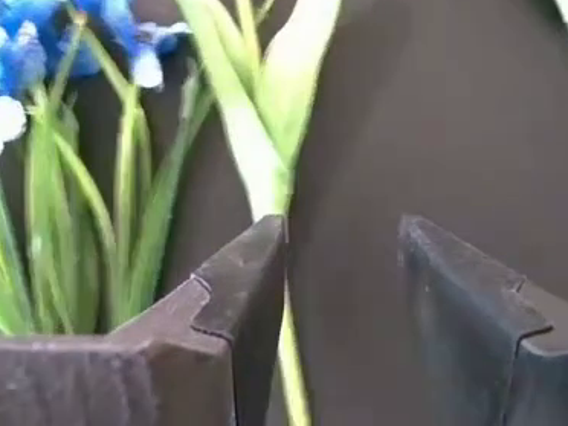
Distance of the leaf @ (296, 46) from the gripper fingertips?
Roughly 6.6 cm
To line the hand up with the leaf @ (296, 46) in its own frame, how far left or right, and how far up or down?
Left by 1.2 cm, up by 3.5 cm
